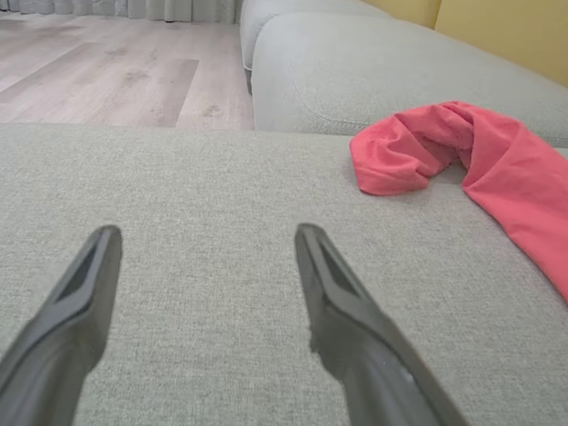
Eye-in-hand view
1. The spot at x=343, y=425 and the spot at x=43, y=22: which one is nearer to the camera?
the spot at x=343, y=425
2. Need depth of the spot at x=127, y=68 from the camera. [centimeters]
~202.7 cm
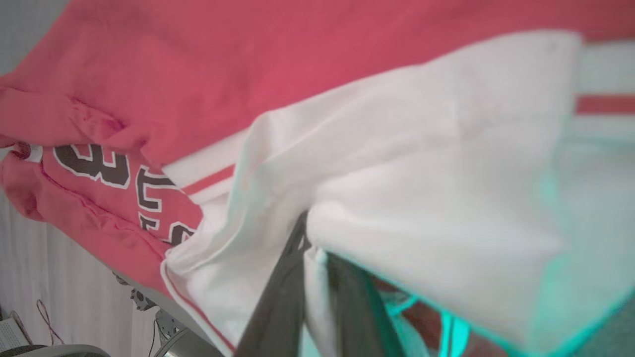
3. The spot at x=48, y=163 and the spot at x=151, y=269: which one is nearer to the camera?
the spot at x=151, y=269
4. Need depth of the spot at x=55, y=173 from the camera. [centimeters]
~17.8 cm
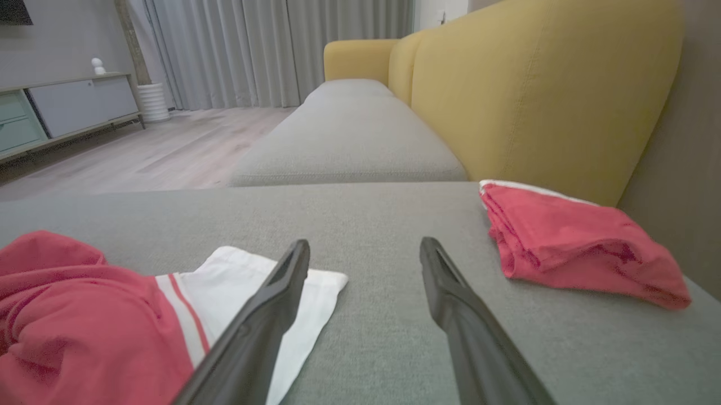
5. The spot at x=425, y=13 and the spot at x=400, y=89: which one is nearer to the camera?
the spot at x=400, y=89
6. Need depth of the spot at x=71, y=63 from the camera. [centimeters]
~212.1 cm
